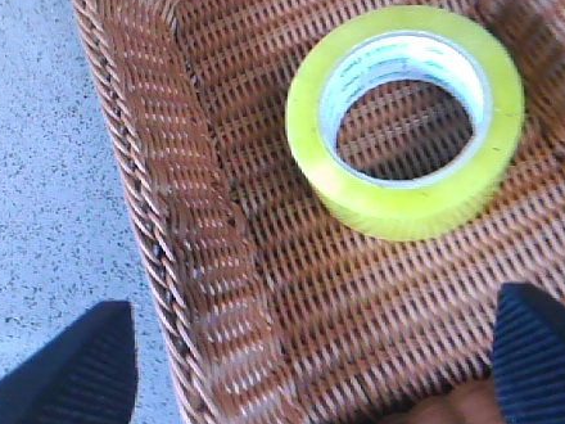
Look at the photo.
measured depth of the spot at pixel 253,335 (centimetres) ... 31.7
depth at the spot at pixel 328,352 (centimetres) ... 32.1
the spot at pixel 253,335 → the spot at pixel 559,423 length (centimetres) ... 23.5
farther from viewpoint the spot at pixel 22,261 vs the spot at pixel 559,423 ... spot at pixel 22,261
the spot at pixel 245,166 depth from viewpoint (centimetres) ... 35.7
the spot at pixel 53,224 depth (from camera) (centimetres) ... 39.4
camera-to-spot at pixel 5,353 distance (centimetres) ... 38.1
line length the spot at pixel 5,353 to the spot at pixel 328,352 (centimetres) ... 19.0
